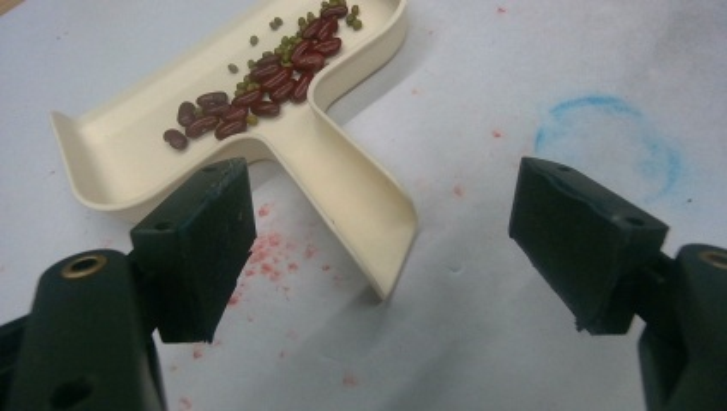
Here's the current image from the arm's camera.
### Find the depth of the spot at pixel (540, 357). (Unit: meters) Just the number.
0.107

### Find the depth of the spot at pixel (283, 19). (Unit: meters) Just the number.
0.204

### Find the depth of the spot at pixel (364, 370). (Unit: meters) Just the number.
0.116

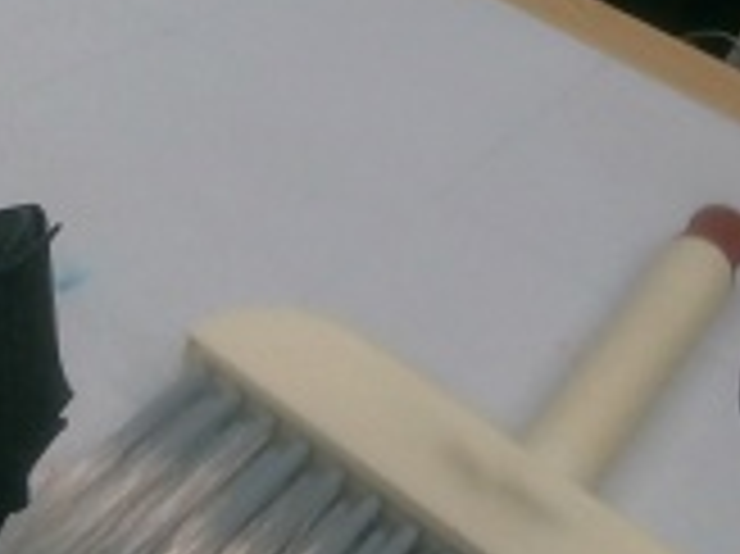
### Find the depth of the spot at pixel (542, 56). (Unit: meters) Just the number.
0.413

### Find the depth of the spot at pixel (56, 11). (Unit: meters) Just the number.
0.346

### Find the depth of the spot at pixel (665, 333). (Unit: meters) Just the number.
0.270

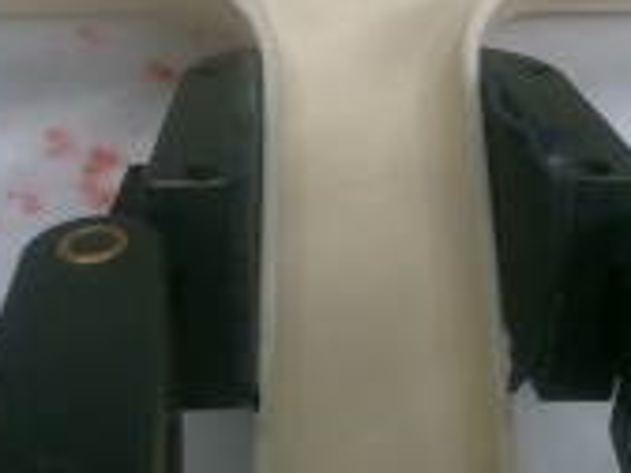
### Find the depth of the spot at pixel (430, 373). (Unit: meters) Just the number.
0.094

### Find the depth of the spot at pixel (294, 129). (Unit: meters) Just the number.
0.100

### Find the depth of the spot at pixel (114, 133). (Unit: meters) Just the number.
0.112

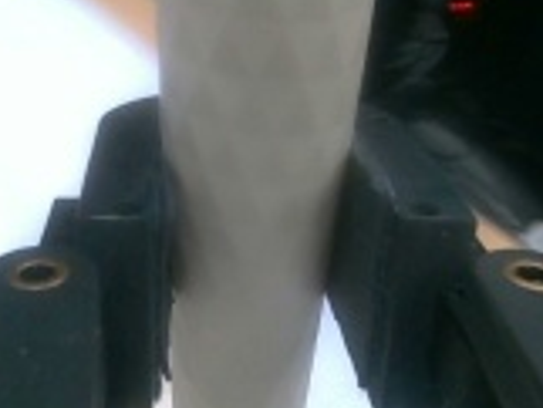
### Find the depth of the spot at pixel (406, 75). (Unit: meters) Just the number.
1.828

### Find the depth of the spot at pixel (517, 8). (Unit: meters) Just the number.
1.766

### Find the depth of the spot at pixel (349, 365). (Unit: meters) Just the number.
0.304

